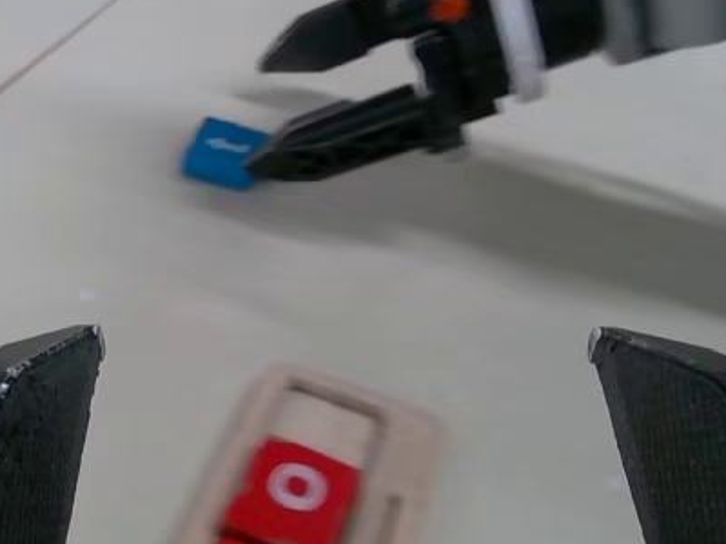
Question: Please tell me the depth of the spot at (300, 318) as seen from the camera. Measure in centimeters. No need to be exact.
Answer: 25 centimeters

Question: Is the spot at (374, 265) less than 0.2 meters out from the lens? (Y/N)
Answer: N

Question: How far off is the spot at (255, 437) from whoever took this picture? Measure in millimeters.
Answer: 210 millimeters

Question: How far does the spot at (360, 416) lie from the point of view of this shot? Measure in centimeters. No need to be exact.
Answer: 22 centimeters

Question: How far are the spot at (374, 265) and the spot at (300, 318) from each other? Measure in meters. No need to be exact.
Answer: 0.04 meters

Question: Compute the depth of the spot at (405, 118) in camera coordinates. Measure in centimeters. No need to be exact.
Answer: 27 centimeters

